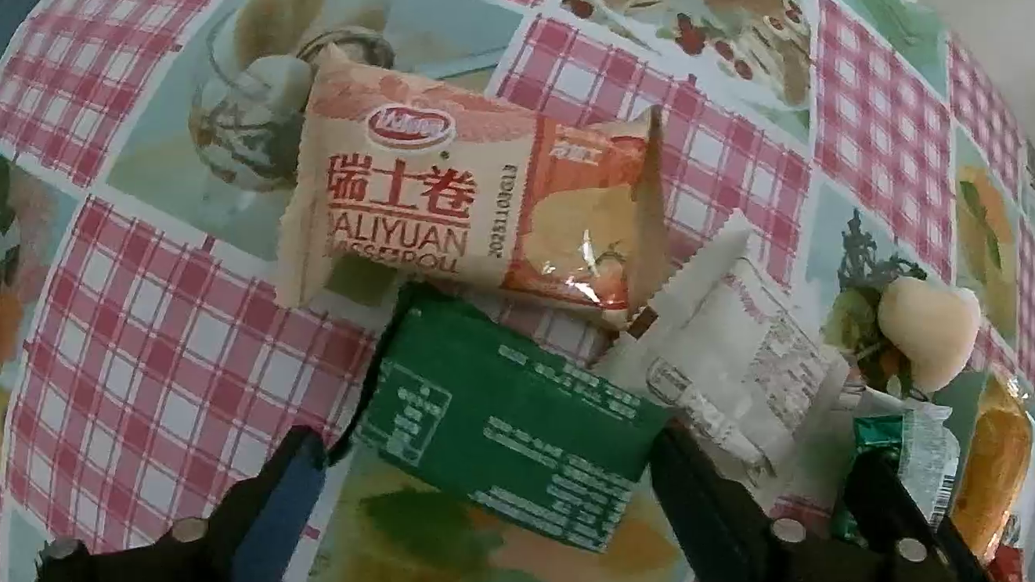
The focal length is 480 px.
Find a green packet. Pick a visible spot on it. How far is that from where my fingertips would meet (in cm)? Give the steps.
Where the fingertips would meet: at (483, 429), depth ~ 13.1 cm
Green packet: at (470, 407), depth ~ 10.8 cm
Forward = object depth - fingertip depth = 10.8 - 13.1 = -2.3 cm
Right of the fingertips ~ -0.3 cm
Down from the fingertips ~ -1.1 cm
Distance = sqrt(forward**2 + right**2 + down**2) = sqrt((-2.3)**2 + (-0.3)**2 + (-1.1)**2) = 2.6 cm
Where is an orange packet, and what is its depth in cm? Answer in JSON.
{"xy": [418, 174], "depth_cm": 10.1}
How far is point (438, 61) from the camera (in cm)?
14.5
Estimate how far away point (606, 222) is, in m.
0.114
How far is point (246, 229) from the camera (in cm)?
13.2
